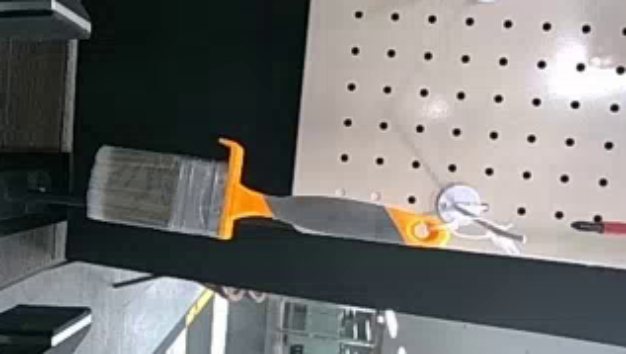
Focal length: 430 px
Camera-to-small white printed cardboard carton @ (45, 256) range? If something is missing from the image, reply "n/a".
n/a
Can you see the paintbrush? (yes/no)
yes
